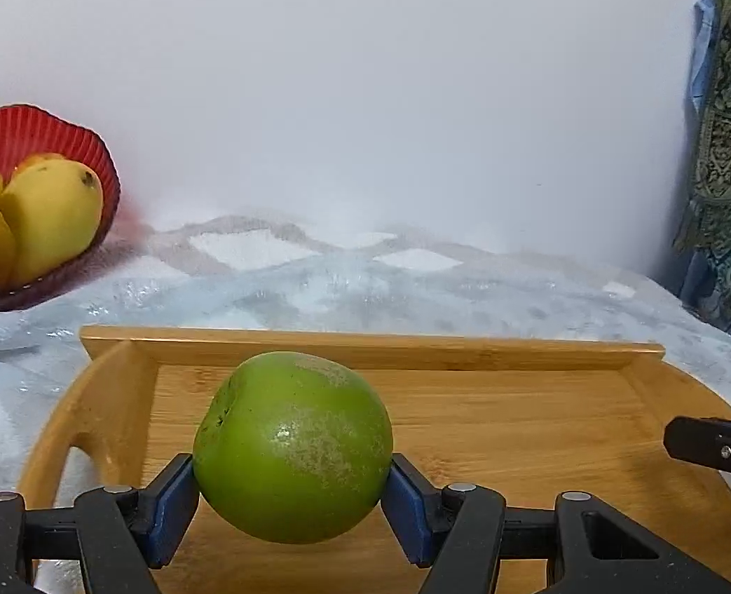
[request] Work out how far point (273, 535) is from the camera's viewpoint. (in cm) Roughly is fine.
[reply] 12 centimeters
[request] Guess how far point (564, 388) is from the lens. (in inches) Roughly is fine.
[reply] 12 inches
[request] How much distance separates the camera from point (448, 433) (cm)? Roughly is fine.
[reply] 25 centimeters
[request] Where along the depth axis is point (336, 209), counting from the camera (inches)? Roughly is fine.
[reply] 22 inches
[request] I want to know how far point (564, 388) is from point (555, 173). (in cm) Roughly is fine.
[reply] 38 centimeters
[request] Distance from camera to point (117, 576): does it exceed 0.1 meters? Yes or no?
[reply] No
